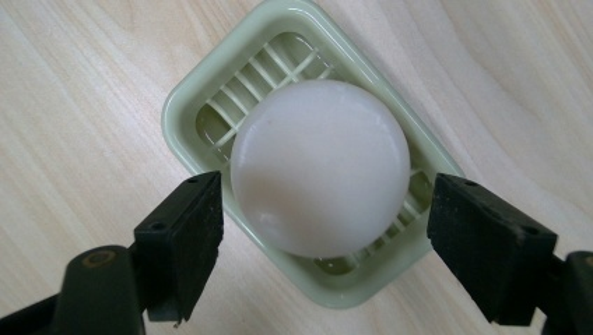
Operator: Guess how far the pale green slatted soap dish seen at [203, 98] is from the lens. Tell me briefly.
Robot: Maybe 133mm.
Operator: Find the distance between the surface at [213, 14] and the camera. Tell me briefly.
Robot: Somewhere near 150mm.
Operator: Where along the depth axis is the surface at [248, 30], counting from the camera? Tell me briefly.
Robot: Approximately 118mm.
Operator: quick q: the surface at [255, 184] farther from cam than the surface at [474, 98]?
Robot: No.
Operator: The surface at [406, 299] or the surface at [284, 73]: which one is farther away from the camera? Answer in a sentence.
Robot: The surface at [406, 299] is more distant.
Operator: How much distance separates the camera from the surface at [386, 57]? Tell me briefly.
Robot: 147mm.
